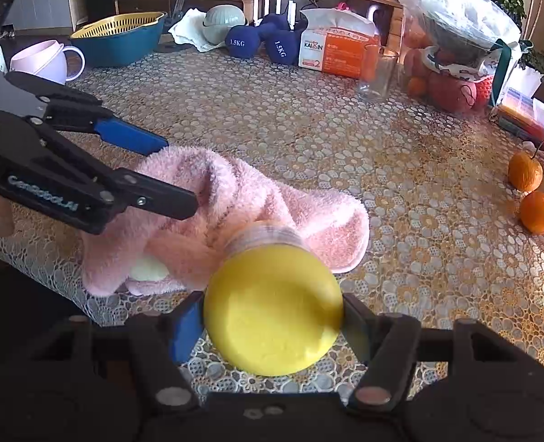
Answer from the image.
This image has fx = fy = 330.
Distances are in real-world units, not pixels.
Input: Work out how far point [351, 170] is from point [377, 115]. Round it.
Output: About 0.15 m.
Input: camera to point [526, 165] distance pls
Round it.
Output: Roughly 0.33 m from the viewpoint.
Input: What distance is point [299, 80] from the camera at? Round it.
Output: Depth: 0.51 m.
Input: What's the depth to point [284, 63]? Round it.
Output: That's 0.55 m.
